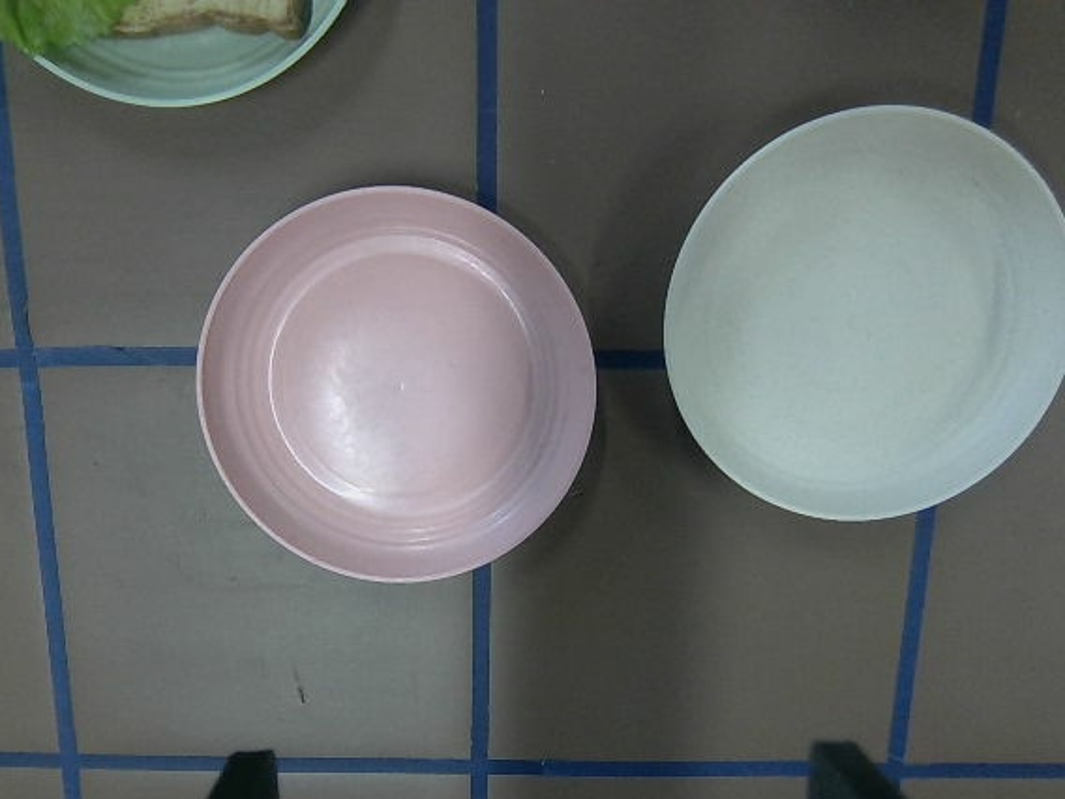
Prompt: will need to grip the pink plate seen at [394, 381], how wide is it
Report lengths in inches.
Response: 7.9 in

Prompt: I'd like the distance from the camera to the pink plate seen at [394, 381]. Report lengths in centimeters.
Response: 45.8 cm

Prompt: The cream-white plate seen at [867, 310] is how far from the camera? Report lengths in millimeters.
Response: 441 mm

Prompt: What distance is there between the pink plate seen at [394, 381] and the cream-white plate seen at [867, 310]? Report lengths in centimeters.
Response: 24.4 cm

